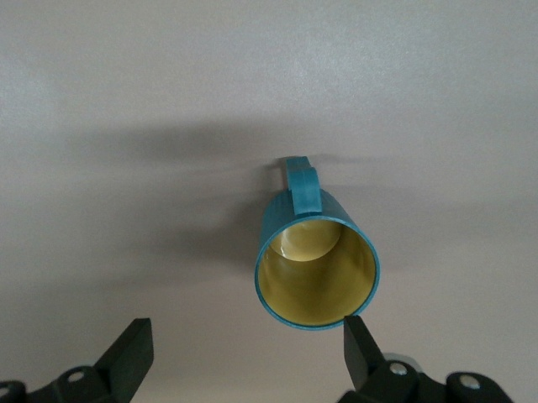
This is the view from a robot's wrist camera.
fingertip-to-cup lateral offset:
Right 5 centimetres.
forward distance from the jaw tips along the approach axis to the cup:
11 centimetres.
